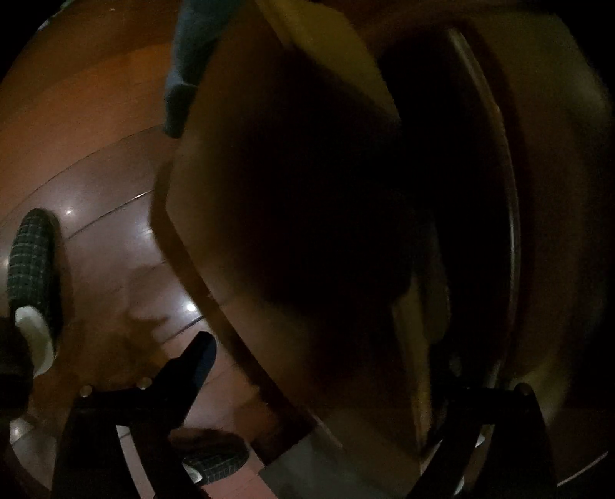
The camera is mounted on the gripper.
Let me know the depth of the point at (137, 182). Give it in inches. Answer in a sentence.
The point at (137, 182) sits about 9.4 inches away.
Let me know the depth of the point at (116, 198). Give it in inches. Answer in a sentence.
The point at (116, 198) sits about 8.7 inches away.
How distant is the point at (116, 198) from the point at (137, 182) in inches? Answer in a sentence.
I get 1.4 inches.
